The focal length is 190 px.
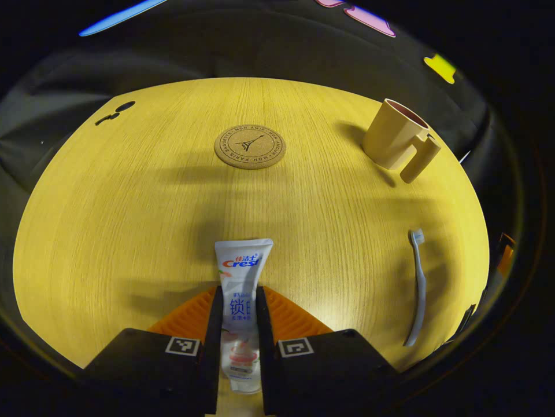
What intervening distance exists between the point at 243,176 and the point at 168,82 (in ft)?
1.434

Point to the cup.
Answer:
[396,143]

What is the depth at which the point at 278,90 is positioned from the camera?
0.327 metres

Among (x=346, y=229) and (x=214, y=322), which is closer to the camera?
(x=214, y=322)

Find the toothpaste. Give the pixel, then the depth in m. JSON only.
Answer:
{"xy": [240, 302], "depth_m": 0.112}

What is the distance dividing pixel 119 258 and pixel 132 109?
13.91 inches

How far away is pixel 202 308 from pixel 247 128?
0.243 metres

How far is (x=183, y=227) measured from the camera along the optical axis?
149 millimetres

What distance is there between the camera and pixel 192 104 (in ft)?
0.853

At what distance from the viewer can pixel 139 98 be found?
0.272 meters

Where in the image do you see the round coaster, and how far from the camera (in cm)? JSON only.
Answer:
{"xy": [250, 146], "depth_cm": 21.3}

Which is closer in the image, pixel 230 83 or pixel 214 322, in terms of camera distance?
pixel 214 322

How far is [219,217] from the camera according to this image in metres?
0.161

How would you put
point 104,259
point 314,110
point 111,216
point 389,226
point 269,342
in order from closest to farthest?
1. point 269,342
2. point 104,259
3. point 111,216
4. point 389,226
5. point 314,110

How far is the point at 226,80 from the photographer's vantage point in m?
0.339

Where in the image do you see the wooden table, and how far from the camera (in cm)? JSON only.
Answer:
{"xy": [115, 219], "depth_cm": 13.6}

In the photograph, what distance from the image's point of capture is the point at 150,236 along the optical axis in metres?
0.137

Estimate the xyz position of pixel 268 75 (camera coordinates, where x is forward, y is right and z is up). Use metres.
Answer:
(0.357, -0.001, 0.382)

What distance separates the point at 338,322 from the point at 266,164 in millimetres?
196

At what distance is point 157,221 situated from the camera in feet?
0.480

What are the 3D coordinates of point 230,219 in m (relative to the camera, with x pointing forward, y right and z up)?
(0.162, -0.042, -0.011)
